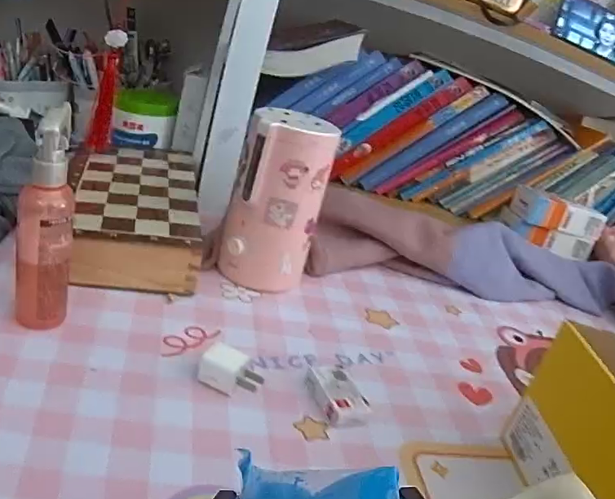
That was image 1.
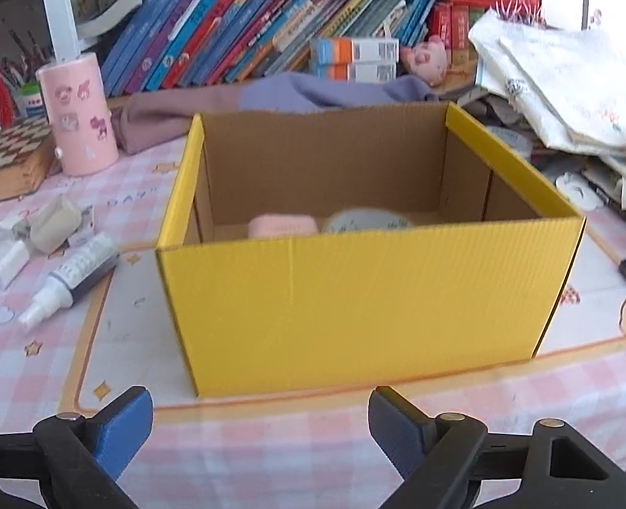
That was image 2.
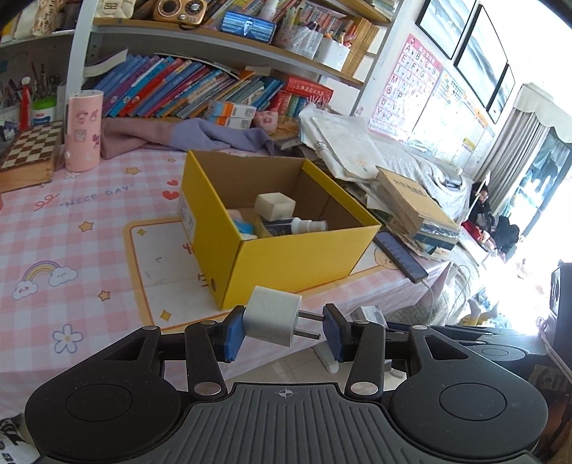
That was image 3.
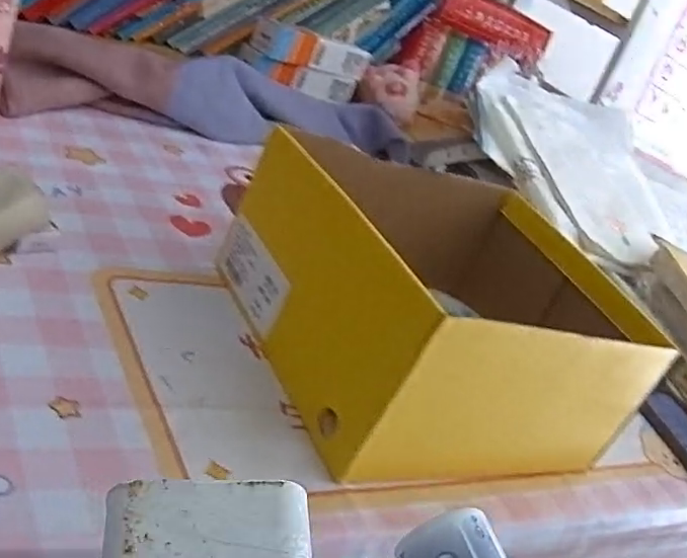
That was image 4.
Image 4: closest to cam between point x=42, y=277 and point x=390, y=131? Point x=42, y=277.
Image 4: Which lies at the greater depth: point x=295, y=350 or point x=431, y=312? Point x=295, y=350.
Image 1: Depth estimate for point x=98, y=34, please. 839 millimetres.
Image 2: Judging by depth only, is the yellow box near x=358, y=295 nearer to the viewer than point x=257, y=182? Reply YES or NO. YES.
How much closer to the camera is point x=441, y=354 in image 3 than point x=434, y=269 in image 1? 627 millimetres.
